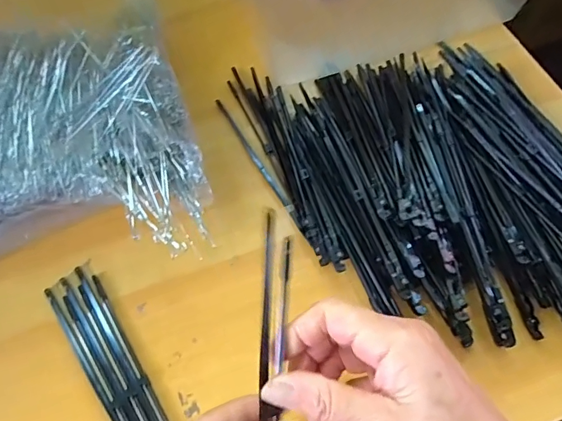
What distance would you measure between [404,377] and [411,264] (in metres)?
0.12

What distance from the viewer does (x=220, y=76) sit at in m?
0.42

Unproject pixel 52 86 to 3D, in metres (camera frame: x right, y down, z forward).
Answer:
(-0.191, -0.104, 0.363)

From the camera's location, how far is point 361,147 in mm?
353

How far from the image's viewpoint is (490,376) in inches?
11.59

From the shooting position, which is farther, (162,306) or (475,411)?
(162,306)

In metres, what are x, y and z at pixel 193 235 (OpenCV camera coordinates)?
(-0.068, 0.020, 0.337)

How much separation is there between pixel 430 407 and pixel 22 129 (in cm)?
34.3

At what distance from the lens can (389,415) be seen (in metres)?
0.19

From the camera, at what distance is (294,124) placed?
1.254 ft

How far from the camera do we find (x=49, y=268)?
41.9 centimetres

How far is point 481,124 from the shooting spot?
0.35 meters

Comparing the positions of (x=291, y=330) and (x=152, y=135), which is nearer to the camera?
(x=291, y=330)

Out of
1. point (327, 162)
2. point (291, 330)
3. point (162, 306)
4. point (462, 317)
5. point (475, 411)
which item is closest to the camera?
point (475, 411)

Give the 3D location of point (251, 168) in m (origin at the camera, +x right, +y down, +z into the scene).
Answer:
(-0.026, -0.036, 0.373)

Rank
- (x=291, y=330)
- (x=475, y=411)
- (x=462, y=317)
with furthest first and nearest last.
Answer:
(x=462, y=317), (x=291, y=330), (x=475, y=411)

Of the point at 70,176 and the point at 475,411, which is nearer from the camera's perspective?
the point at 475,411

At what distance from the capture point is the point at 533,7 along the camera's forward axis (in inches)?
50.02

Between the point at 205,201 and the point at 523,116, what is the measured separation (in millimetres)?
271

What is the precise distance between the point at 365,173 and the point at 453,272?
9.8cm

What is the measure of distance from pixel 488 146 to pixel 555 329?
0.14 meters

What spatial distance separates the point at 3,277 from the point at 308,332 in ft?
1.00

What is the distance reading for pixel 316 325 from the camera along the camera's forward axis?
0.23 metres
